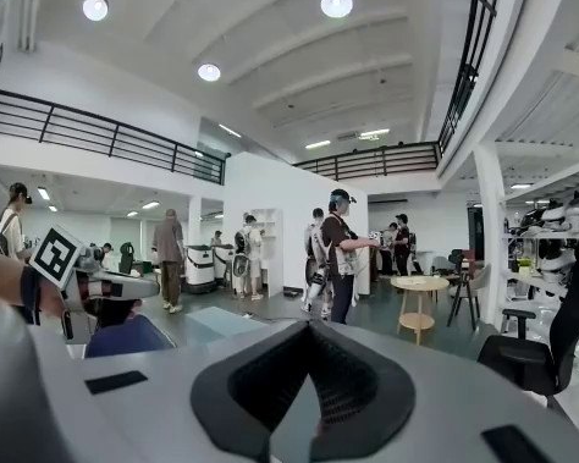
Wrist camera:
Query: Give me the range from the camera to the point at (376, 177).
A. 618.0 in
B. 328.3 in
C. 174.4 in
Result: C.
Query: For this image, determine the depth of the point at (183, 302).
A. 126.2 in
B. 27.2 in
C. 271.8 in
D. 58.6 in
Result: A.
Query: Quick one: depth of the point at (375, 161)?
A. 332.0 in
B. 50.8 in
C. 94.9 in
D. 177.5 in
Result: D.
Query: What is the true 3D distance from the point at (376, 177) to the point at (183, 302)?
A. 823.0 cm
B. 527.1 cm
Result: B.
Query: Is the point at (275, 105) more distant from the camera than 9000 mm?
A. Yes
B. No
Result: B.
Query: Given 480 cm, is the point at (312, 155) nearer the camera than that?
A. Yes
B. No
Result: B.
